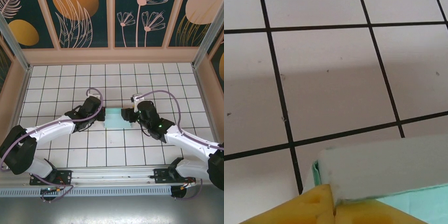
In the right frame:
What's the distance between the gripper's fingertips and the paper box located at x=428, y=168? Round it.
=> 0.04 m
